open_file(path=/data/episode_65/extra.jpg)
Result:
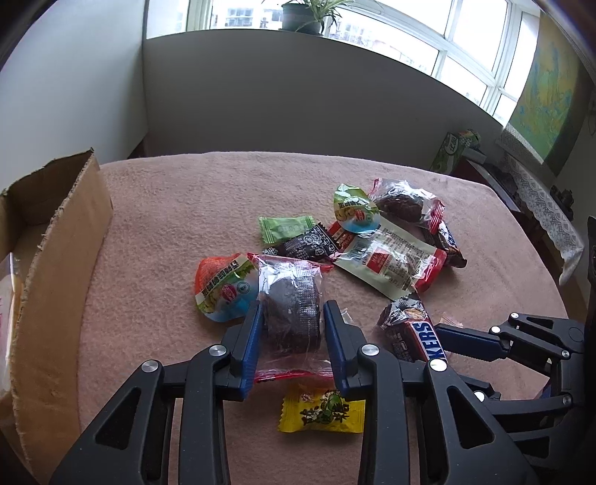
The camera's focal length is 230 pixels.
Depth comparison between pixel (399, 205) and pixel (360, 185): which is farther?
Pixel (360, 185)
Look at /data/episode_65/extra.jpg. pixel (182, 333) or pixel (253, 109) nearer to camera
Pixel (182, 333)
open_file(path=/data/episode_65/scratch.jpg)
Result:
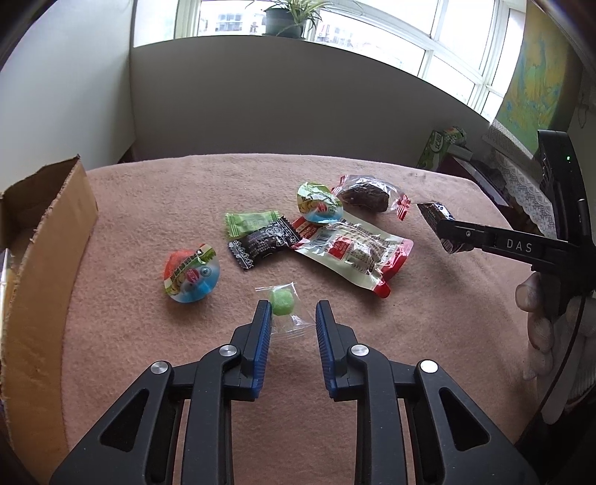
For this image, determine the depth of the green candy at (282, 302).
12.2 cm
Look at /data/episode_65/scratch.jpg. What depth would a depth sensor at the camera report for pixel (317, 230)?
19.7 cm
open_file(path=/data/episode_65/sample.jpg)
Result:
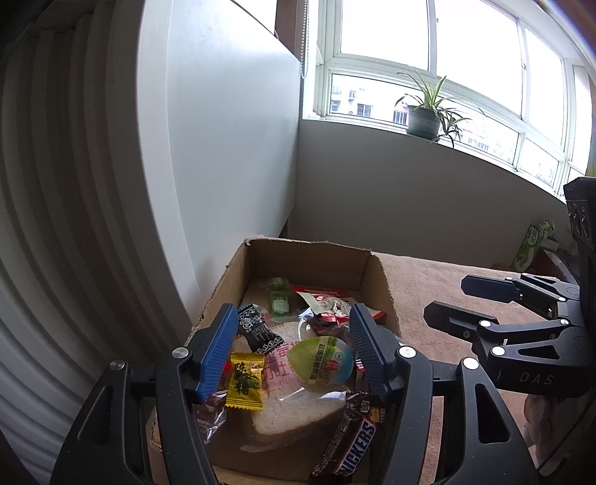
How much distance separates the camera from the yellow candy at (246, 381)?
14.9 cm
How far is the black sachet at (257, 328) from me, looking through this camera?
18.9 cm
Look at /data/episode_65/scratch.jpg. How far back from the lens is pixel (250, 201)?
21.1 cm
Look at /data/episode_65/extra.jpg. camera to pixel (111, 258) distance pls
13.7 cm
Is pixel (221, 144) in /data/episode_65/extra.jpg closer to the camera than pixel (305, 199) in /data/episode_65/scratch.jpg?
No
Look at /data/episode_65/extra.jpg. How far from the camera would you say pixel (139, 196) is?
18.3 cm
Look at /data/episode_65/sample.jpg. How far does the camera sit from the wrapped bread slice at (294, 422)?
13.0 cm
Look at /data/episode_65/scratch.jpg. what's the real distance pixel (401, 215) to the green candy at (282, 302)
15.6 cm
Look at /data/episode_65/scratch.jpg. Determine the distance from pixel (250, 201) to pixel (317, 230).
6.9 cm
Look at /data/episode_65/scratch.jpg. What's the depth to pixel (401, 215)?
20.9 cm
